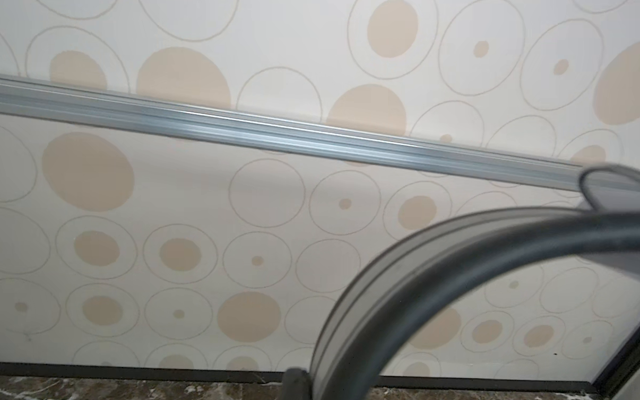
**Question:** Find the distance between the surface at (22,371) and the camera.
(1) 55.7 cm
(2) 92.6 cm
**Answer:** 1

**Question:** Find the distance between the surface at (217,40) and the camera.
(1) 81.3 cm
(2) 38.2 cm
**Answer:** 2

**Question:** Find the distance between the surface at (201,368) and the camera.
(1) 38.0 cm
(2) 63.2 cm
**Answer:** 2

